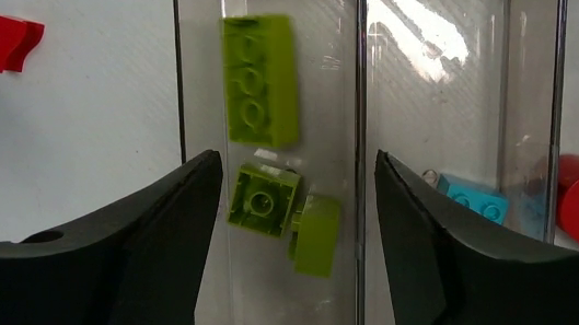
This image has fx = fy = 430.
Would a robot be mistaken if it reported that the yellow-green plastic lego near (316, 217) appears right of the small red lego near (14, 36) in the camera image?
no
If you rotated the image a full 360 degrees, which side of the small red lego near (14, 36) would the yellow-green plastic lego near (316, 217) be on, right or left?
right
